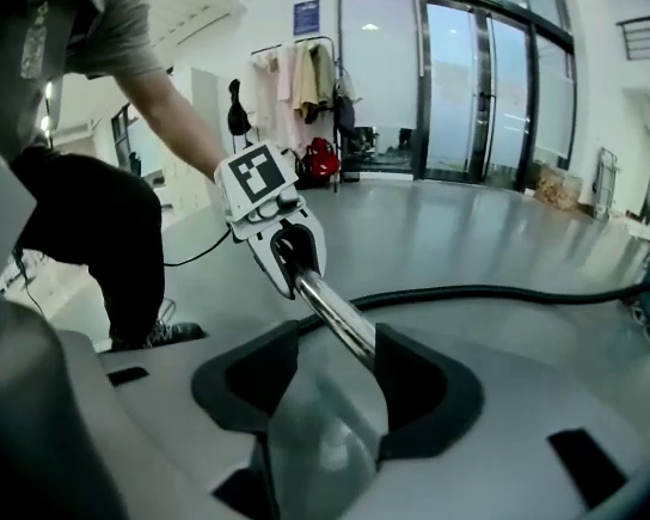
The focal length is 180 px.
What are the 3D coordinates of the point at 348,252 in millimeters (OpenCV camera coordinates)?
(103, -31, 800)

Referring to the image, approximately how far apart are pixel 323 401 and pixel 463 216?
131.8 cm

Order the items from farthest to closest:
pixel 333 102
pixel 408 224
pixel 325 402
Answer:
pixel 333 102 > pixel 408 224 > pixel 325 402

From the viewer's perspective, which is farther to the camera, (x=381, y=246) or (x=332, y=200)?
(x=332, y=200)

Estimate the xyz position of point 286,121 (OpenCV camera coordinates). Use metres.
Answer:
(-0.368, -1.248, 1.346)

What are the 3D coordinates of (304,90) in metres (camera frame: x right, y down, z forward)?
(-0.182, -1.333, 1.066)

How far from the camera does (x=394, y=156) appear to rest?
1.94 meters

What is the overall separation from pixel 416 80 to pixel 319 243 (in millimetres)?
2485

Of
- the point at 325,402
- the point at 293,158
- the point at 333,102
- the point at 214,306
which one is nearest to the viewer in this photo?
the point at 325,402

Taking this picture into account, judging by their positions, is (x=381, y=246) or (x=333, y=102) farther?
(x=333, y=102)

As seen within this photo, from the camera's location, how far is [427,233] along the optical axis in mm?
887

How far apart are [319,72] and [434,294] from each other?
1.76 metres

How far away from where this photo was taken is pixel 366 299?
0.54 m

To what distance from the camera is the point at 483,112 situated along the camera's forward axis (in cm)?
128.5

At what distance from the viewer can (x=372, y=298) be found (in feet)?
1.76

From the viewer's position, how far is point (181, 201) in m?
1.96

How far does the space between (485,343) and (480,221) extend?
3.207 ft

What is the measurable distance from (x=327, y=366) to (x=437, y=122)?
2.56 metres

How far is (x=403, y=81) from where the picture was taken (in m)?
1.37

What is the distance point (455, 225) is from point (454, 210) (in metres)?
0.28

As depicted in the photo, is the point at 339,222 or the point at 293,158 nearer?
the point at 339,222

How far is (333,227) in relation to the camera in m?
1.01

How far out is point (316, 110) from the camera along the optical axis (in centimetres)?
139.6
